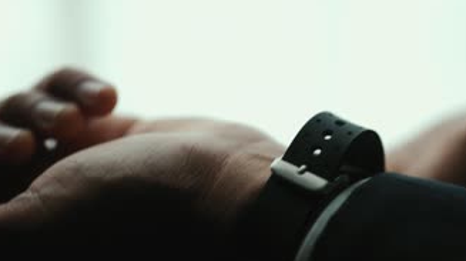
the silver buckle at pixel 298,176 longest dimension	2.1 centimeters.
